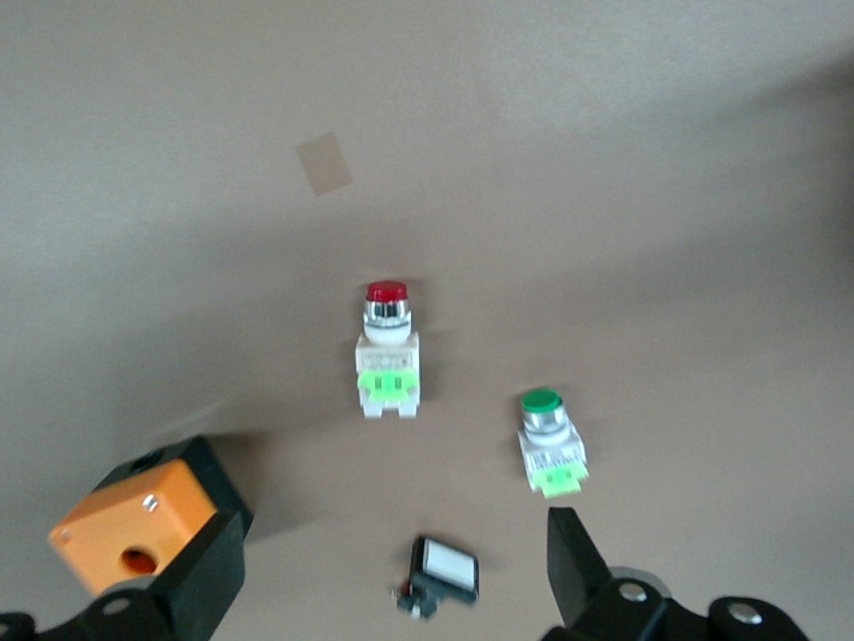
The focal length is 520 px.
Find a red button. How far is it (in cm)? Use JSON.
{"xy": [383, 290], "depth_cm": 29.9}
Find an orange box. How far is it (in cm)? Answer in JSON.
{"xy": [131, 526], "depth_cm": 29.1}
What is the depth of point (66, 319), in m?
0.316
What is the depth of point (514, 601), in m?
0.398
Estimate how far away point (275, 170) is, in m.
0.292
